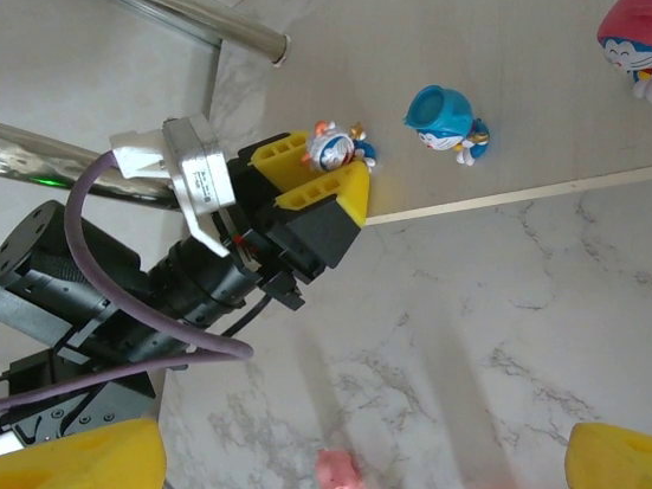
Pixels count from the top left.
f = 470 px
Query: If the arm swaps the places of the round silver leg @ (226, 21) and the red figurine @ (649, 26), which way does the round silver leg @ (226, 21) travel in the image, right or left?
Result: right
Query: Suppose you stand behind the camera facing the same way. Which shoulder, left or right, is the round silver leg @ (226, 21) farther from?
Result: right
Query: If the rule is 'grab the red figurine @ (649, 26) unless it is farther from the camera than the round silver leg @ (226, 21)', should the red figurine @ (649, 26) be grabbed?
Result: yes
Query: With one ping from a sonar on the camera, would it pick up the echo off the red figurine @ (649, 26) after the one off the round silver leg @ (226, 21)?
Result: no
